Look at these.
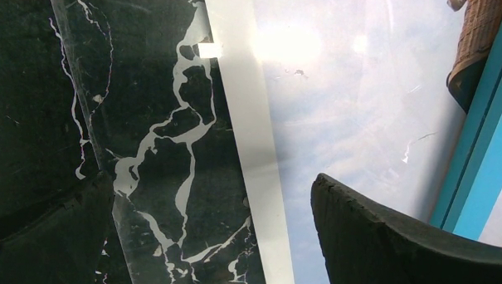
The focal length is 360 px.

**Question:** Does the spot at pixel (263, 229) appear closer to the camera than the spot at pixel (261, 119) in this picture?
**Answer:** No.

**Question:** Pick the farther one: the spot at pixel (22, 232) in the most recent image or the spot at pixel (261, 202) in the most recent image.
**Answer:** The spot at pixel (261, 202) in the most recent image.

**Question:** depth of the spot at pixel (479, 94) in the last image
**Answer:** 17.8 cm.

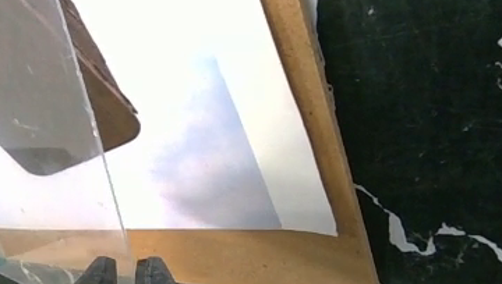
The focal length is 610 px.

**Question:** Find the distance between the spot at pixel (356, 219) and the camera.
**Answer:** 14.0 cm.

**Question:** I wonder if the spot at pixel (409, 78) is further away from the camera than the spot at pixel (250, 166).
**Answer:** No.

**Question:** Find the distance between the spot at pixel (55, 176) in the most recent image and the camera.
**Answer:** 18.7 cm.

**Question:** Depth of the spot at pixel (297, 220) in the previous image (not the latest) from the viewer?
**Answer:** 19.3 cm.

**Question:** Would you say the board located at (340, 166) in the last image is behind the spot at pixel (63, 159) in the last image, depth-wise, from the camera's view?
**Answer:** No.

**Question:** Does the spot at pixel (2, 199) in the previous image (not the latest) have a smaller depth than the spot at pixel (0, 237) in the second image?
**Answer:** Yes.

